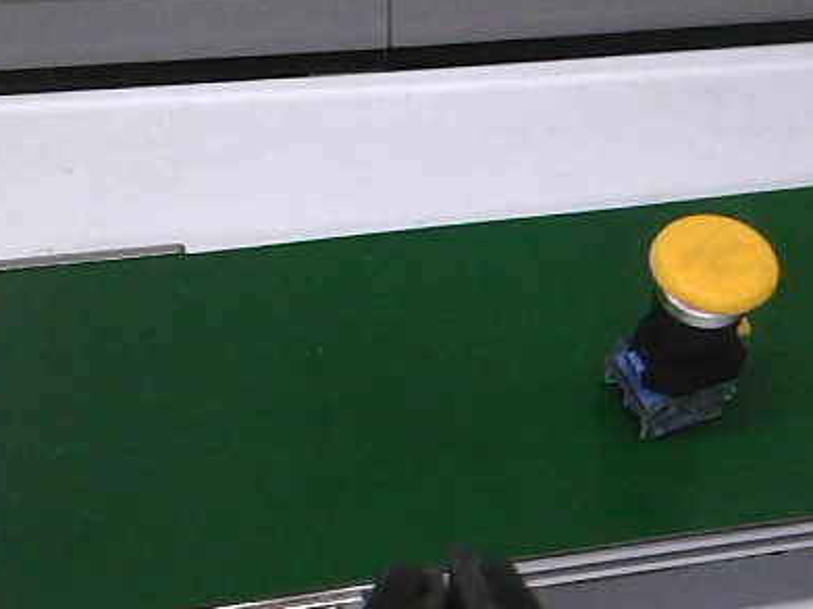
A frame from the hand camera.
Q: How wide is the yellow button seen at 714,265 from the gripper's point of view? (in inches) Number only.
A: 1.4
